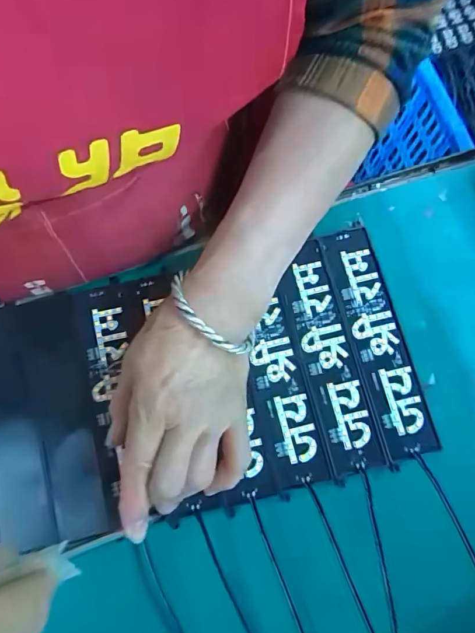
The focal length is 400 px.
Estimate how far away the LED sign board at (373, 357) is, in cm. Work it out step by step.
Endpoints: (342, 231), (417, 454)
Real size ~ 17.4 cm
Size in the image = sqrt((417 - 342)**2 + (454 - 231)**2) = 235 px
Distance from the camera = focal length * real size / size in the image = 400 * 17.4 / 235 = 29.6 cm
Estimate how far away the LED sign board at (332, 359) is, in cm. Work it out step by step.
Endpoints: (302, 249), (366, 467)
Real size ~ 16.6 cm
Size in the image = sqrt((366 - 302)**2 + (467 - 249)**2) = 227 px
Distance from the camera = focal length * real size / size in the image = 400 * 16.6 / 227 = 29.3 cm
